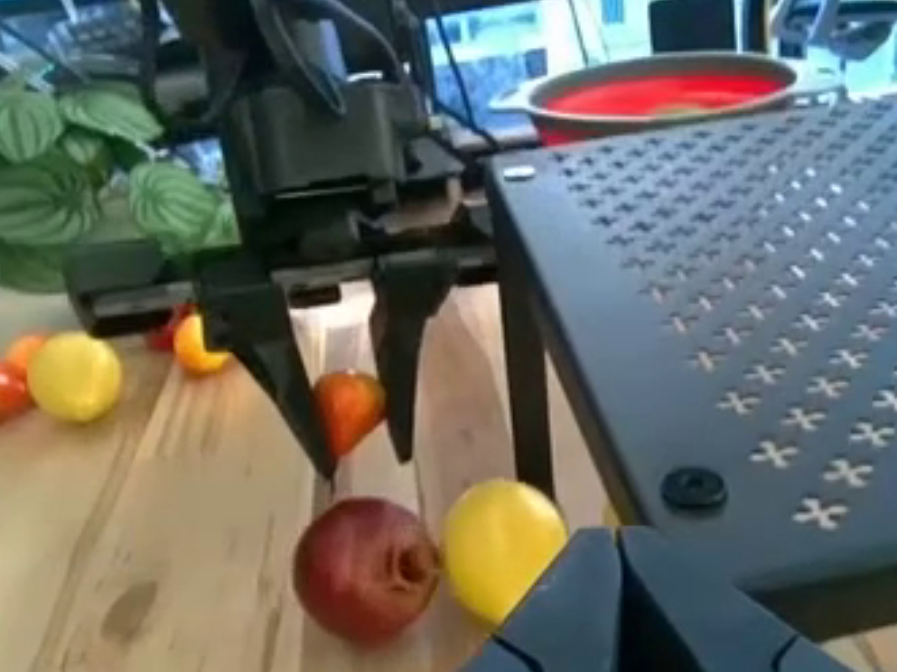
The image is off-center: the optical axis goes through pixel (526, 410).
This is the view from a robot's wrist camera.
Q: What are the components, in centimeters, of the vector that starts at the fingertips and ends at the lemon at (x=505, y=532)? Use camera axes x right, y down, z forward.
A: (-2.3, 2.1, 17.6)
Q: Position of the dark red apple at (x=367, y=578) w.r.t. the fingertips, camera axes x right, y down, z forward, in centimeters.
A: (-6.7, 3.5, 17.1)
